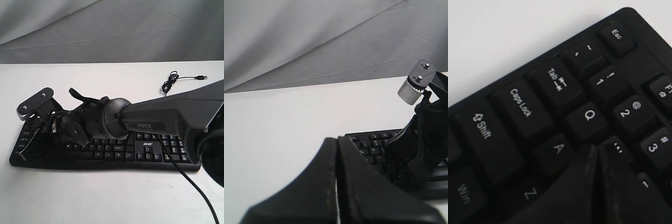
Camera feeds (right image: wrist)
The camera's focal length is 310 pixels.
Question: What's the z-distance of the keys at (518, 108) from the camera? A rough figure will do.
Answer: ~0.14m

